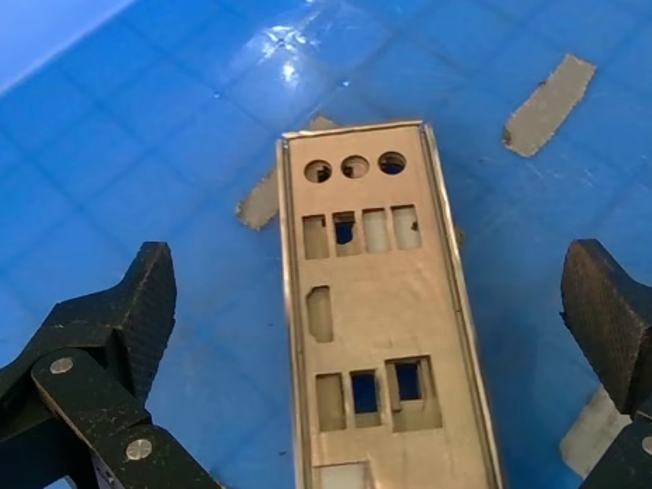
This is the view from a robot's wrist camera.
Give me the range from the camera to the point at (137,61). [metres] Depth: 0.311 metres.
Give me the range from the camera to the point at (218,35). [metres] Depth: 0.311 metres.
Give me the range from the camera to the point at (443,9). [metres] Depth: 0.302 metres.
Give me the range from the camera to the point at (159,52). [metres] Depth: 0.312 metres.
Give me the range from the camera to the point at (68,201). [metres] Depth: 0.275 metres.
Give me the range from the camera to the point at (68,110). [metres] Depth: 0.302 metres.
